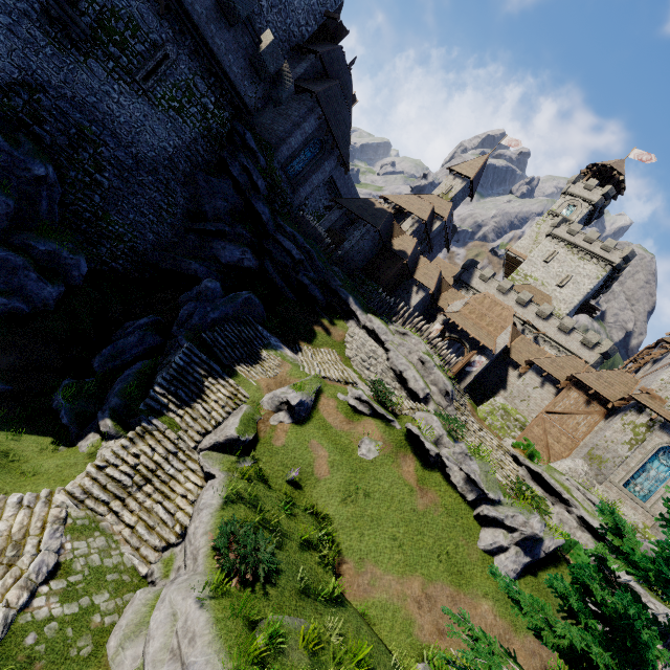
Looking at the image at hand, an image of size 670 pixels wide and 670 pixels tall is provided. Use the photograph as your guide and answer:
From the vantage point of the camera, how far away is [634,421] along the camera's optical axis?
20.7 meters

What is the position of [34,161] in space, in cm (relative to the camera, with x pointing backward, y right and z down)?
(-1502, -1350, -777)

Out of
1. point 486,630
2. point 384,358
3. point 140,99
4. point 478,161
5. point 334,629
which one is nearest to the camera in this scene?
point 334,629

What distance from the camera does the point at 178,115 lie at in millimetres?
19547

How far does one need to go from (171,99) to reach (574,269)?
178 feet

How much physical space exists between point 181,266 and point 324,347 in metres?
11.4

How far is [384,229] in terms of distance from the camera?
111ft

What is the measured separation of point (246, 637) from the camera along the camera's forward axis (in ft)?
23.9

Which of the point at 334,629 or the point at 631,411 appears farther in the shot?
the point at 631,411

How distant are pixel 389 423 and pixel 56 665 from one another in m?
14.4

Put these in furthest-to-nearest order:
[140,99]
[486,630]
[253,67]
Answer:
[253,67] → [140,99] → [486,630]

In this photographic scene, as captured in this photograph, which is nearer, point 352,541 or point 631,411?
point 352,541

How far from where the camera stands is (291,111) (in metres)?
24.4

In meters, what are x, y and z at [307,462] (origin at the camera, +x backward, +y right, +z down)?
(-15.21, -1.26, 5.78)

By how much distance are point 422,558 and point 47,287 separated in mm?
20615

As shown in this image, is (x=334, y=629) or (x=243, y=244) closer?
(x=334, y=629)

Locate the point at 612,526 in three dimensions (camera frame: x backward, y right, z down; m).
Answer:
(-6.53, 5.42, 3.72)

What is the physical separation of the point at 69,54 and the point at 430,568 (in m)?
27.5

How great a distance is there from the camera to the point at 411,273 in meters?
36.1

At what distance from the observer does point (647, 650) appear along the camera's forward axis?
495 centimetres

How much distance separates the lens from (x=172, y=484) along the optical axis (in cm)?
1212

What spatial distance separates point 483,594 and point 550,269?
165 feet

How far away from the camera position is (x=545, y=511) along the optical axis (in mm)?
17266
